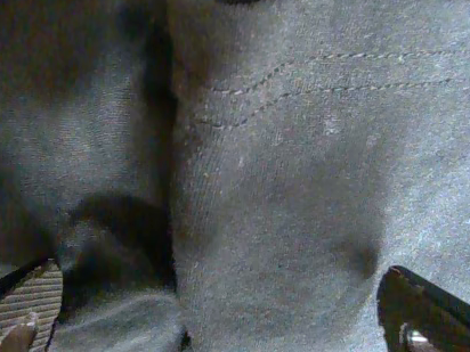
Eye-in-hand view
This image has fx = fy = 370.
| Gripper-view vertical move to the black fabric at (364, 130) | Up |
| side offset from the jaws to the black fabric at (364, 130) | Right: 3.6 cm |
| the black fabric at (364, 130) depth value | 9.0 cm |
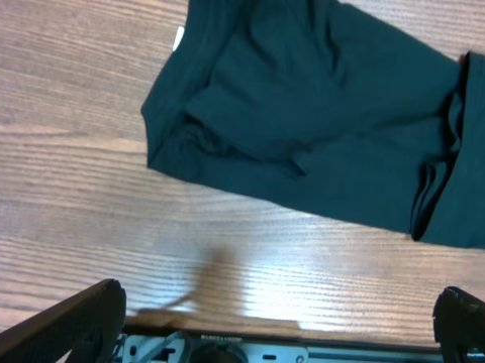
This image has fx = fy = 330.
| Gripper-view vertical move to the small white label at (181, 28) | Up |
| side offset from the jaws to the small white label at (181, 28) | Left: 10.7 cm |
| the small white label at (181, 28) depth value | 34.6 cm |
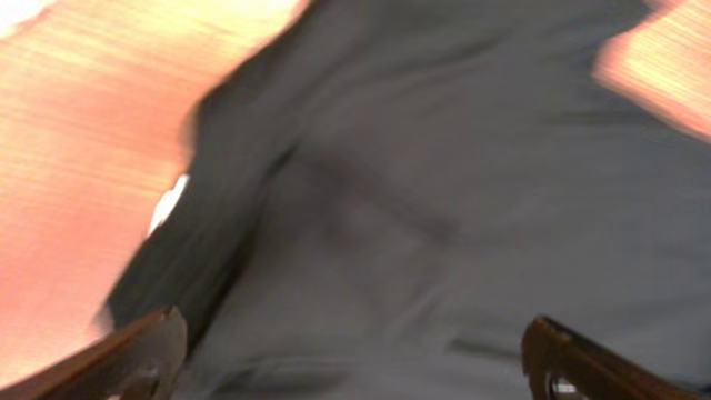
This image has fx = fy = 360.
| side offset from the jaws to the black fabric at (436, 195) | Right: 6.1 cm |
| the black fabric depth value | 27.7 cm |
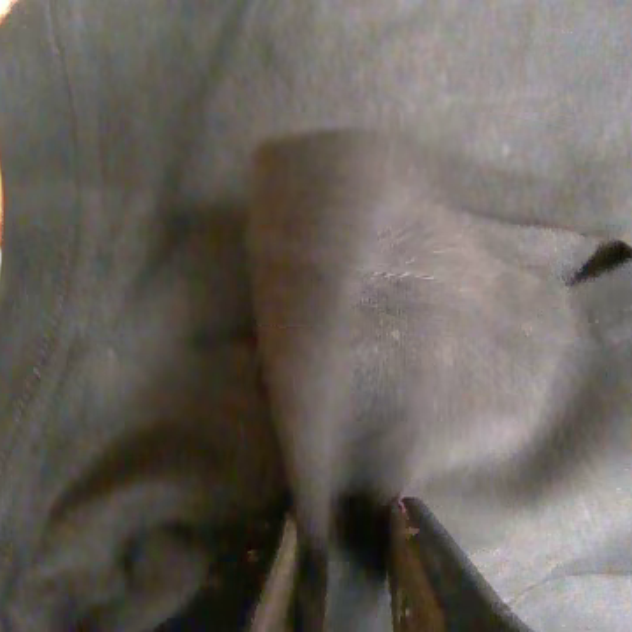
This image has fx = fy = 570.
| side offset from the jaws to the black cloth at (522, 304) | Right: 5.9 cm |
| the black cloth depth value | 19.5 cm |
